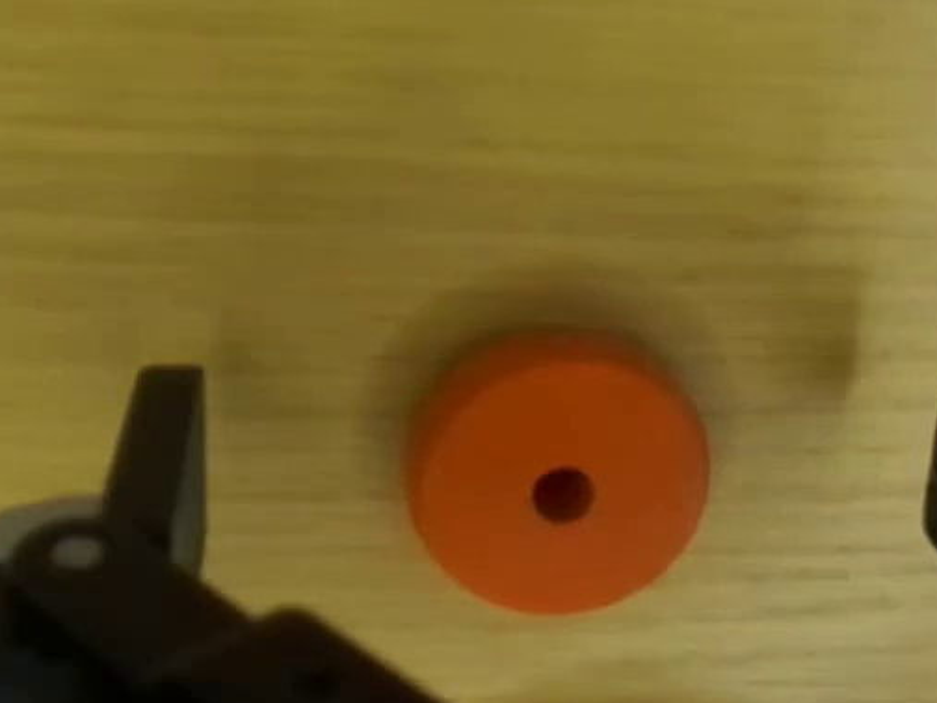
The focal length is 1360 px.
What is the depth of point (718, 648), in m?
0.184
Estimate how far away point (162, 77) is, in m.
0.155
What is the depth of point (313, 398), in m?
0.169
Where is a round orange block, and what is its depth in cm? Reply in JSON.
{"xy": [554, 437], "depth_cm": 16.3}
